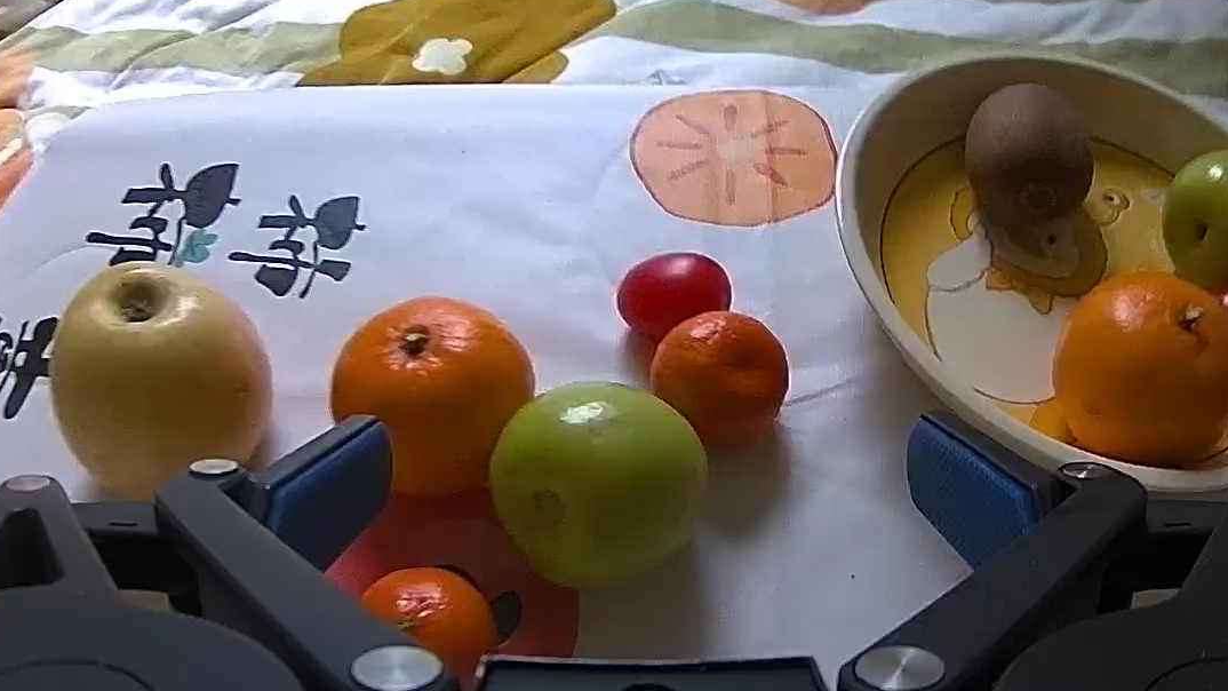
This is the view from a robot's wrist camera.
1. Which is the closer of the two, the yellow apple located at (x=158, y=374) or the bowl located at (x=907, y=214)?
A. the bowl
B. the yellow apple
B
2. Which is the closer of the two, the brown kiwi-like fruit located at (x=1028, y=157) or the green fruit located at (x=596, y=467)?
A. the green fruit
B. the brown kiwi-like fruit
A
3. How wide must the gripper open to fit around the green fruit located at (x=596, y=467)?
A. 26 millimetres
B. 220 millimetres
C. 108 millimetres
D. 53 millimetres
D
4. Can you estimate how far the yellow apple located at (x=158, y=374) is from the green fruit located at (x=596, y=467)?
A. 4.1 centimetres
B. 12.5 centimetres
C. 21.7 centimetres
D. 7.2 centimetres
B
